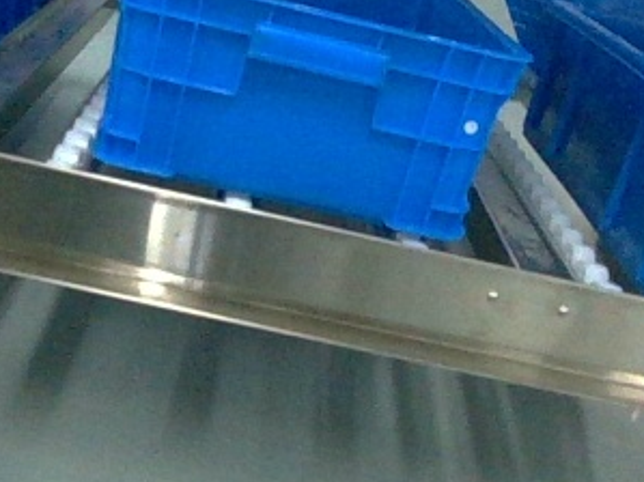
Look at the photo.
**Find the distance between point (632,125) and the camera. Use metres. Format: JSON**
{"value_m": 0.814}

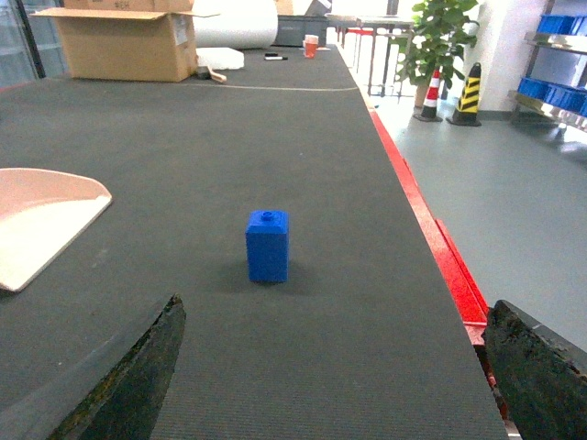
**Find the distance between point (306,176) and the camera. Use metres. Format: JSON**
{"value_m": 0.713}

